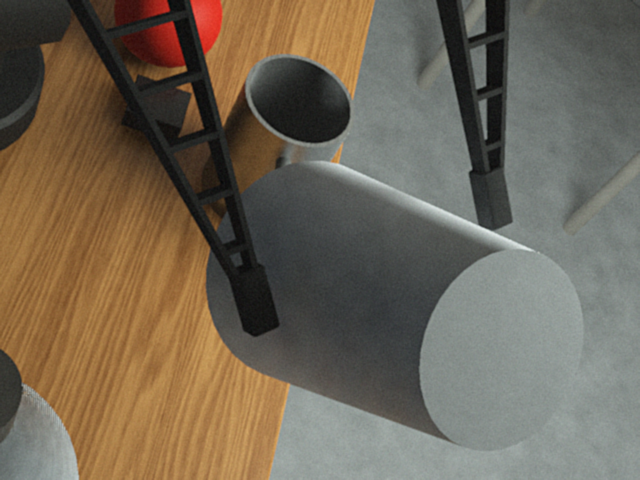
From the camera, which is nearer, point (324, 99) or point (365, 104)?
point (324, 99)

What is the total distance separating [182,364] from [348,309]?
1.239ft

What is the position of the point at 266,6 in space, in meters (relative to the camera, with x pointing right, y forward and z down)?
(-0.044, 0.859, -0.191)

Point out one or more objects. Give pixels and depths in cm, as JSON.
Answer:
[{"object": "cup", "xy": [402, 308], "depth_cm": 28.7}]

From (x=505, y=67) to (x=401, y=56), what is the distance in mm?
1672

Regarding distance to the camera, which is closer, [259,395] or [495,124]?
[495,124]

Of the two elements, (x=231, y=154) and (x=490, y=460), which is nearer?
(x=231, y=154)

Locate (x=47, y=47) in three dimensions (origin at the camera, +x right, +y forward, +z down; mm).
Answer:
(-196, 756, -139)

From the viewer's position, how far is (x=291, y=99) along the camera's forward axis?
0.726 meters

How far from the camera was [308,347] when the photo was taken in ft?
1.060

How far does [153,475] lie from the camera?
0.621 m

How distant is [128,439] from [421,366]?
0.385 m

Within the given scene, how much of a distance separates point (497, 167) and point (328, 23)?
1.809 ft

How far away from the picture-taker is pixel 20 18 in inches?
24.07

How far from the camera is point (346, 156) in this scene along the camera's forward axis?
1806 millimetres

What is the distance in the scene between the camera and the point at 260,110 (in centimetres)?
73.5

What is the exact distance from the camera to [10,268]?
2.153ft

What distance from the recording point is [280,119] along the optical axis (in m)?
0.744
